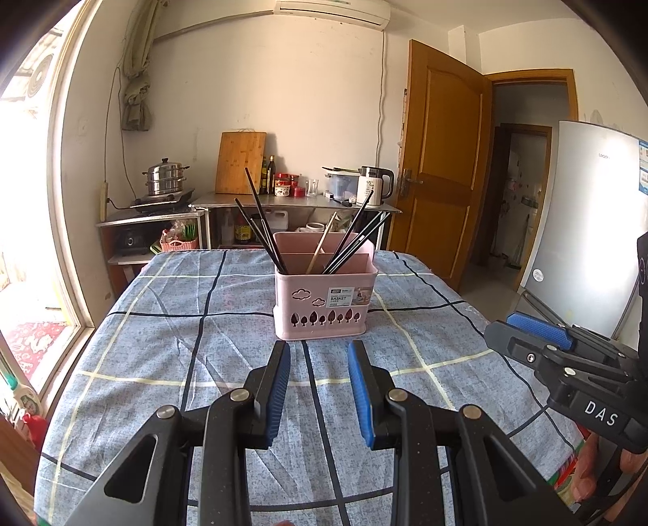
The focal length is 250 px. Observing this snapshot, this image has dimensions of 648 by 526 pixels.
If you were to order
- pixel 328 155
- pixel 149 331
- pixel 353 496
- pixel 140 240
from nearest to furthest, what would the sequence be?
pixel 353 496, pixel 149 331, pixel 140 240, pixel 328 155

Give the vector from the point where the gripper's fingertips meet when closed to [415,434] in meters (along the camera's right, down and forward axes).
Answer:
(0.028, 0.009, -0.071)

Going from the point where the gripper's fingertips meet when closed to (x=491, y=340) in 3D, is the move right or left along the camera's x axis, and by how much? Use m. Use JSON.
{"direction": "right", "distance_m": 0.106}

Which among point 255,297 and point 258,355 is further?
point 255,297

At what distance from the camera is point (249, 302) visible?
0.44 meters

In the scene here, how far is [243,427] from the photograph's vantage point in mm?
68

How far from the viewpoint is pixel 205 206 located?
1172mm

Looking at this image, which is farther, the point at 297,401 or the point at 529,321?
the point at 297,401

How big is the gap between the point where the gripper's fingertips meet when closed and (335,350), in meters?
0.24

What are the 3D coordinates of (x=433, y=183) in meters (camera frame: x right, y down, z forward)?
(0.753, -0.669, 1.454)

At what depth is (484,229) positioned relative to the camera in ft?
8.85

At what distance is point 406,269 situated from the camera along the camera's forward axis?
2.122 ft

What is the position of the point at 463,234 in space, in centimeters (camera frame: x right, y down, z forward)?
(111.8, -37.9, 169.9)

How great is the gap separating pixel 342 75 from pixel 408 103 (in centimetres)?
55.1

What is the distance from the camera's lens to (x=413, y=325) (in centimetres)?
42.3

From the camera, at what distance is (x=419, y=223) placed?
1576 millimetres

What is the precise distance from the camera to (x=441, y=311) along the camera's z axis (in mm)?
470

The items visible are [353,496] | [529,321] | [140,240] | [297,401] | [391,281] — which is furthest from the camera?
[140,240]

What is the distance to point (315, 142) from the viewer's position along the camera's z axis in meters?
1.53

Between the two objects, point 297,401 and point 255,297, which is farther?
point 255,297

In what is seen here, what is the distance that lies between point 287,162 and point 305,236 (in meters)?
1.41

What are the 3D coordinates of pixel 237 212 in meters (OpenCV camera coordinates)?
(-0.547, -0.462, 1.520)

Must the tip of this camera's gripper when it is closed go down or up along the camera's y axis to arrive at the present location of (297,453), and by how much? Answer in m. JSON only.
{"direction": "down", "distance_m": 0.139}

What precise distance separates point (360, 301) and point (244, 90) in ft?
5.61

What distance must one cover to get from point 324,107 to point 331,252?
1.57 metres

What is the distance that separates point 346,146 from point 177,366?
1734mm

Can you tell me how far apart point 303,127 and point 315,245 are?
4.833 ft
